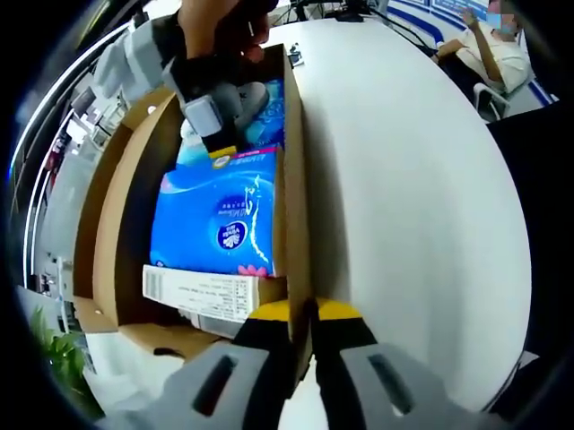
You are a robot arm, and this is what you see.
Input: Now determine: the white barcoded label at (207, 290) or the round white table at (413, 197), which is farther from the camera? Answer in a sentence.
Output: Comparing how far the white barcoded label at (207, 290) and the round white table at (413, 197) are from the camera, the farther is the round white table.
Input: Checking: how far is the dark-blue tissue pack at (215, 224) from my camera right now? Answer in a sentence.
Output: The estimated depth of the dark-blue tissue pack at (215, 224) from the camera is 4.5 inches.
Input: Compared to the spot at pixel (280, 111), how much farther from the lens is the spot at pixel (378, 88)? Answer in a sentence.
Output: The depth gap between the spot at pixel (280, 111) and the farther spot at pixel (378, 88) is 2.7 inches.
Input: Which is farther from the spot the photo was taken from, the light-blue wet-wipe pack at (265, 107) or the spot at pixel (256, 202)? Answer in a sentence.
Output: Of the light-blue wet-wipe pack at (265, 107) and the spot at pixel (256, 202), the camera is farther from the light-blue wet-wipe pack at (265, 107).
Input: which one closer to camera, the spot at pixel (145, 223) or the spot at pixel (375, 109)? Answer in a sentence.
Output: Comparing the spot at pixel (145, 223) and the spot at pixel (375, 109), the smaller distance from the camera belongs to the spot at pixel (145, 223).
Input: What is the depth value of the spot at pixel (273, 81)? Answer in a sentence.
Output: Looking through the camera, the spot at pixel (273, 81) is about 6.6 inches away.
